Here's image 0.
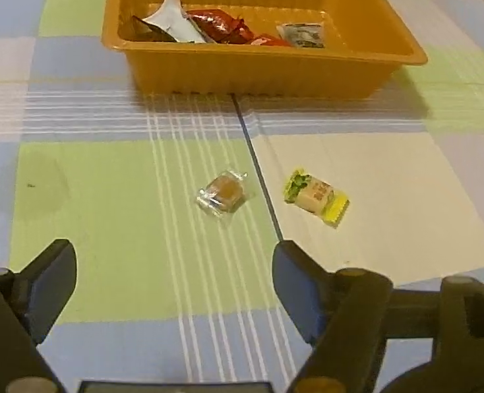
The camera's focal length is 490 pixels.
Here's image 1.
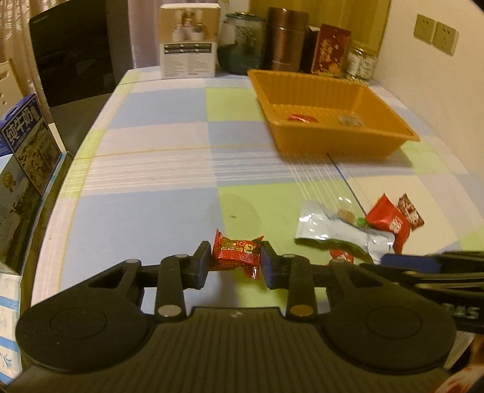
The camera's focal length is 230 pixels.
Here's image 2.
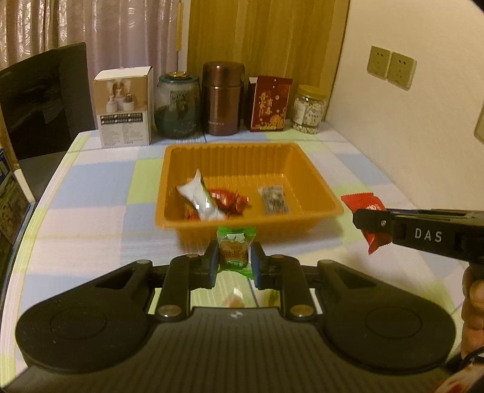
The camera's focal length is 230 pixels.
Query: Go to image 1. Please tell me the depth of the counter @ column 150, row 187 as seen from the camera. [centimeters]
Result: Depth: 25.3cm.
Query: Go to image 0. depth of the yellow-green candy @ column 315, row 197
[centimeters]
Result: Roughly 34.6cm.
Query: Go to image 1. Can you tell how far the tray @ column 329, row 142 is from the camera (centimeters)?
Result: 29.4cm, roughly.
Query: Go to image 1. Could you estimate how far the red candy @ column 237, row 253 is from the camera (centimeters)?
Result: It's 14.4cm away.
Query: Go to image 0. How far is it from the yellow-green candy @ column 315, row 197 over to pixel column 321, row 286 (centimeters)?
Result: They're about 23.8cm apart.
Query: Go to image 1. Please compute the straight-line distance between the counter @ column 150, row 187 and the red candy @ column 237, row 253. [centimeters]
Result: Approximately 15.5cm.
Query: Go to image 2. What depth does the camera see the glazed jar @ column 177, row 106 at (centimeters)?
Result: Looks like 50.9cm.
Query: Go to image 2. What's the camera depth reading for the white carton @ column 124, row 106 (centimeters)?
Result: Depth: 45.1cm.
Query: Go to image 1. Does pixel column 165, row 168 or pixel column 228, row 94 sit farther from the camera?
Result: Pixel column 228, row 94 is further away.
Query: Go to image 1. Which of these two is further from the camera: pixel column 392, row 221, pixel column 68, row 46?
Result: It's pixel column 68, row 46.
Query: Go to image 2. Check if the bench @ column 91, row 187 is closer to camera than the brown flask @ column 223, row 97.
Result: Yes
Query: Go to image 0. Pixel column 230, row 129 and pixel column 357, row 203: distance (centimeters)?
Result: 11.7cm
